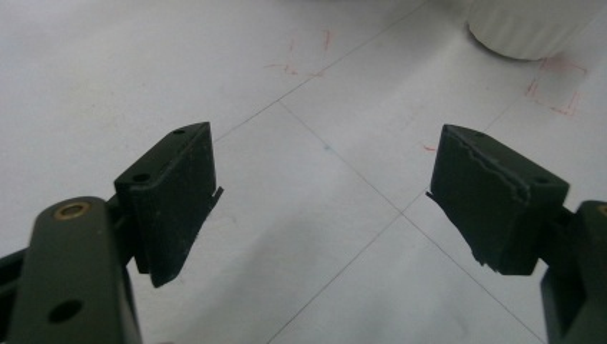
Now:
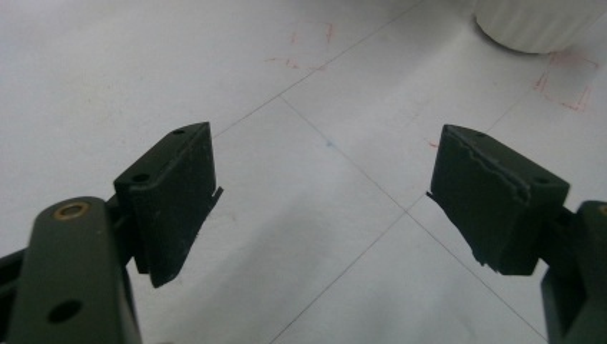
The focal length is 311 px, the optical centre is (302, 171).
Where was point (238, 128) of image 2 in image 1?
[238, 132]
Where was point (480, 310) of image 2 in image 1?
[473, 308]
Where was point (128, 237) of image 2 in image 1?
on the gripper
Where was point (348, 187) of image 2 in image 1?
[345, 189]
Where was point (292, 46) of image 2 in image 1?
[291, 53]
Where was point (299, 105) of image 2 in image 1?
[298, 110]
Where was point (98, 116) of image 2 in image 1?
[101, 121]
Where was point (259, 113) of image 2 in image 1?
[259, 118]
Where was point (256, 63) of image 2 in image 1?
[256, 70]
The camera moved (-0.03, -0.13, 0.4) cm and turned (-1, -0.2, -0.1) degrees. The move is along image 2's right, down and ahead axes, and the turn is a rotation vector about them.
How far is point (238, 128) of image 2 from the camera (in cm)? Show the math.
In image 1: (238, 132)
Lens distortion: small
With the camera's turn undone = (238, 132) rotated by (1, 0.2, 0.1) degrees = (239, 126)
Parallax in y = 126 - 128 = -2 px, too small to triangulate
Depth ~ 16.2 cm
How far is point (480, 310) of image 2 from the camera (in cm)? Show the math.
In image 1: (473, 308)
Lens distortion: small
With the camera's turn undone = (473, 308) rotated by (1, 0.2, 0.1) degrees = (473, 302)
Parallax in y = 302 - 310 = -8 px, too small to triangulate
Depth ~ 11.9 cm
